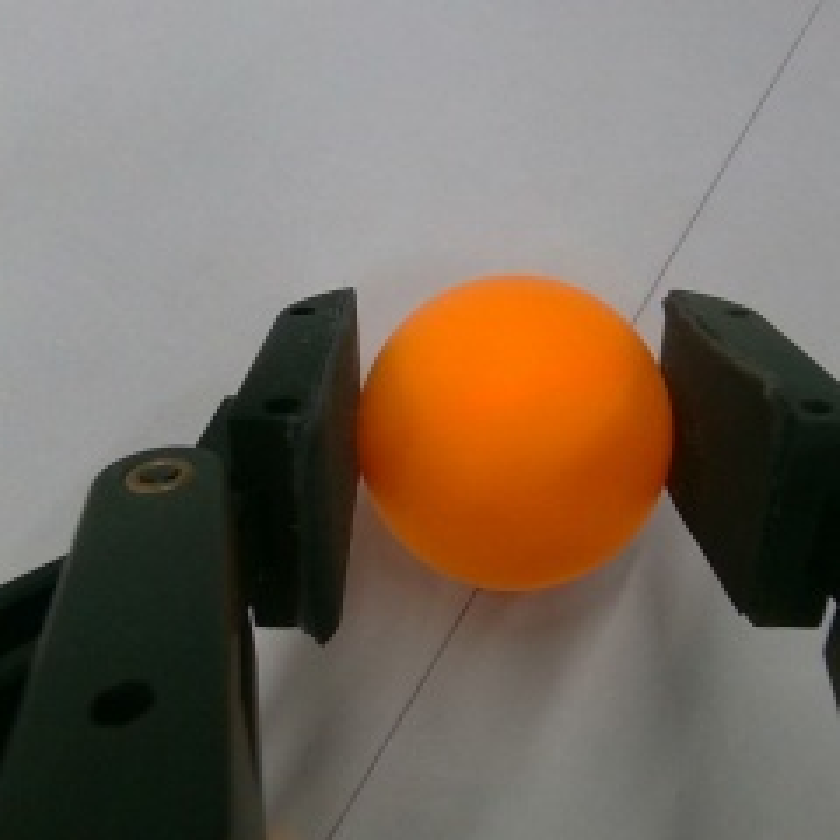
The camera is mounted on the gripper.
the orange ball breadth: 38 millimetres.
